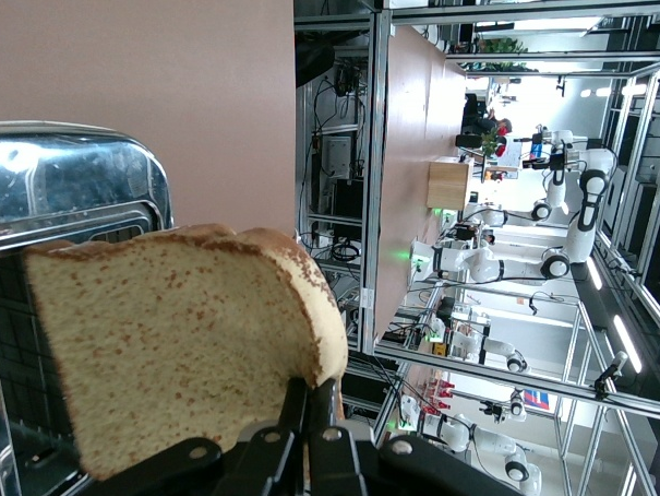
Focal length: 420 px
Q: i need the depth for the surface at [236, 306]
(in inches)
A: 6.2 in
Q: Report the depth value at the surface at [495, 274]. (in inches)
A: 75.5 in
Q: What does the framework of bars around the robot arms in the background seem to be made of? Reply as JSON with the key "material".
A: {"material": "metal"}
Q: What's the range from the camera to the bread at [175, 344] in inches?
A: 6.7 in
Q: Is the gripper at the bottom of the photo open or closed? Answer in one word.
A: Closed
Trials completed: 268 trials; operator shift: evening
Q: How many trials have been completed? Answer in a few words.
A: 268 trials
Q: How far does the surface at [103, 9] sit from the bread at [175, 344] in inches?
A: 15.3 in
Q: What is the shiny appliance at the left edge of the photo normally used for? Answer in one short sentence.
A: It is used for browning slices of bread with heat.
